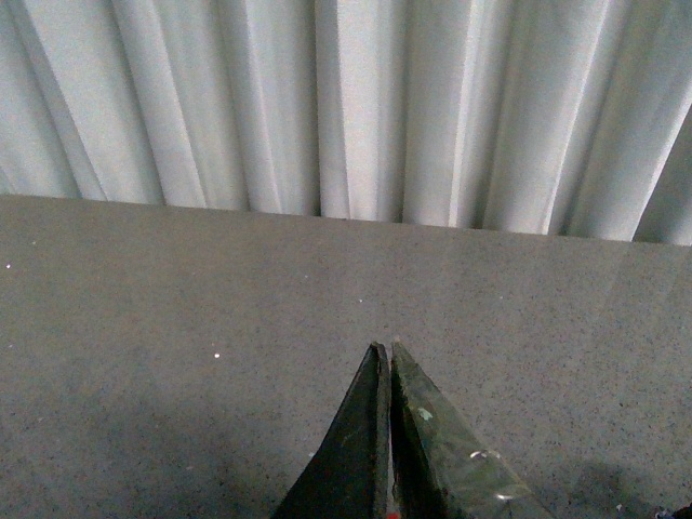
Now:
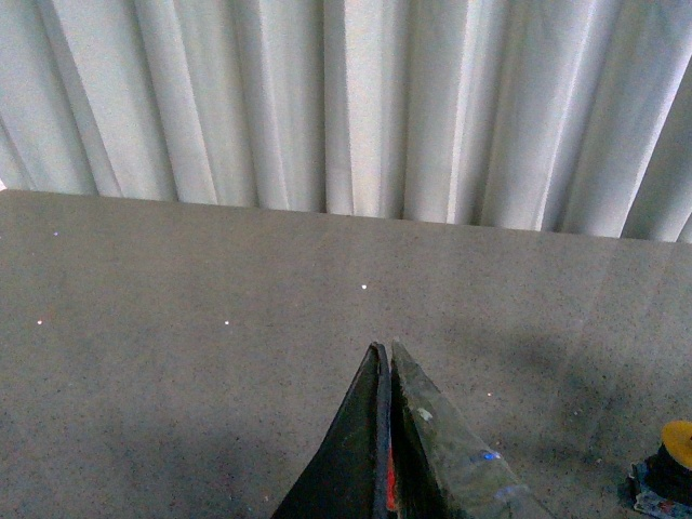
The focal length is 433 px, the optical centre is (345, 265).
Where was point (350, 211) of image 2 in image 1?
[347, 214]
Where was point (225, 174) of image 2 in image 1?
[213, 176]
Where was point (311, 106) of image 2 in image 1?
[303, 104]
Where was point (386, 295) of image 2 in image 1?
[384, 310]
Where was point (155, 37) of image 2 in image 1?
[133, 31]
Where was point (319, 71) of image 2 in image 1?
[311, 67]
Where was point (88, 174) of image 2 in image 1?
[70, 177]
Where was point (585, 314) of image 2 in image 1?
[598, 330]
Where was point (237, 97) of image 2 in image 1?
[224, 95]
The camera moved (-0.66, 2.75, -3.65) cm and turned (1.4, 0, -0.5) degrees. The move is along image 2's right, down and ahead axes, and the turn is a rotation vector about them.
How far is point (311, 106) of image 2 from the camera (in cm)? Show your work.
Match in image 1: (303, 104)
Lens distortion: small
With the camera's turn undone = (303, 104) rotated by (-1.4, 0, 0.5) degrees = (305, 116)
Parallax in y = 116 - 106 = 10 px
Pixels from centre = 116 - 265 = -149 px
Depth = (focal length · move down - pixels from centre · move ahead) / parallax = (433 · 2.75 - (-149) · (-3.65)) / 10 = (1190.75 - 543.85) / 10 = 646.9 / 10 = 64.7 cm
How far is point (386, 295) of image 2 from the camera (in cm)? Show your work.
Match in image 1: (384, 310)
Lens distortion: small
With the camera's turn undone = (384, 310) rotated by (-1.4, 0, 0.5) degrees = (384, 321)
Parallax in y = 321 - 295 = 26 px
Pixels from centre = 321 - 265 = 56 px
Depth = (focal length · move down - pixels from centre · move ahead) / parallax = (433 · 2.75 - 56 · (-3.65)) / 26 = (1190.75 - (-204.4)) / 26 = 1395.15 / 26 = 53.7 cm
